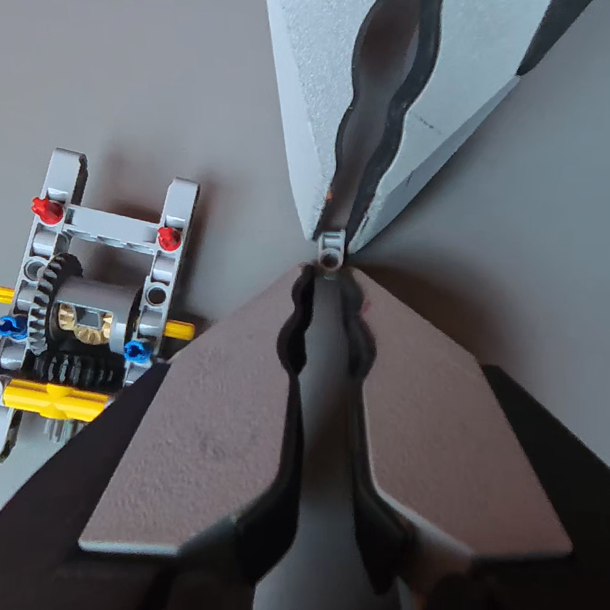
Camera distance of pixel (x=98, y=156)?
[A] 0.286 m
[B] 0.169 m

B

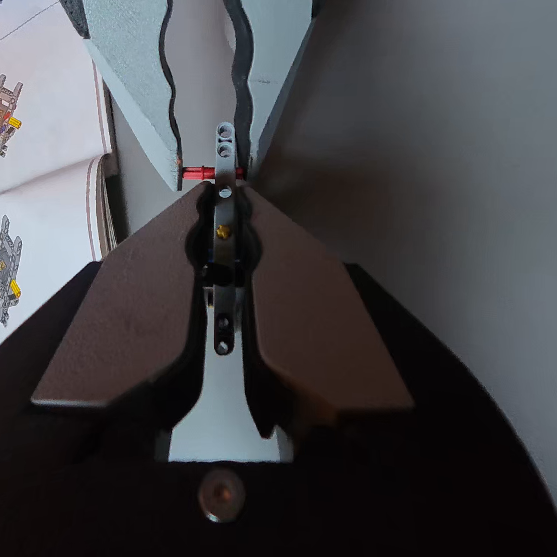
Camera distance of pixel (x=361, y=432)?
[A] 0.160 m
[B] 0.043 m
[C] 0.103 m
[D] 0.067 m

D

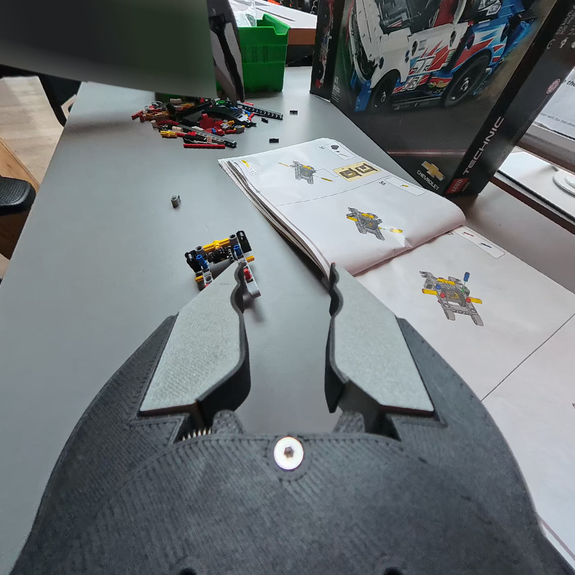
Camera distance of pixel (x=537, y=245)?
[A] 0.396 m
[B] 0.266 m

B

